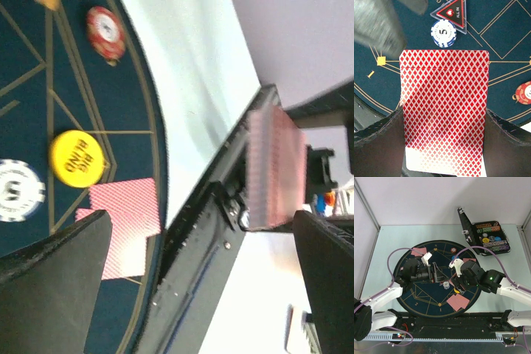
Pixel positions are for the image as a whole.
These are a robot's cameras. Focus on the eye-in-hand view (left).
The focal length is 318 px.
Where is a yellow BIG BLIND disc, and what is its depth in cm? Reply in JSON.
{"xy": [77, 158], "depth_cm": 27.5}
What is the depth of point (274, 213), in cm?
16.5
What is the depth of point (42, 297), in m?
0.087
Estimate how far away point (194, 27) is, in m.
0.481
